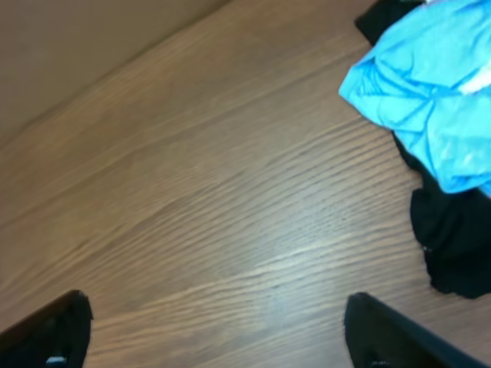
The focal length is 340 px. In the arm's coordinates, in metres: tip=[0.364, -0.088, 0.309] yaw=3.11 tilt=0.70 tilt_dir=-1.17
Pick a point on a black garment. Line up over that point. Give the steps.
Black garment: pixel (481, 240)
Where the gripper would land: (312, 268)
Gap right in the picture ≈ 0.156 m
Gap up in the picture ≈ 0.029 m
Picture right, in the arm's axes = (cos(yaw), sin(yaw)) = (cos(3.11), sin(3.11)) = (-1.000, 0.032)
Picture up, in the arm's axes = (-sin(yaw), cos(yaw)) = (-0.032, -1.000)
Move = gap right × picture right + gap up × picture up = 0.156 × (-1.000, 0.032) + 0.029 × (-0.032, -1.000) = (-0.157, -0.024) m
New position = tip + move = (0.364, -0.088) + (-0.157, -0.024) = (0.207, -0.112) m
Distance to move = √((-0.157)² + (-0.024)²) = 0.159 m
Lined up already (within 0.02 m)? 0.159 ≥ 0.02, so no
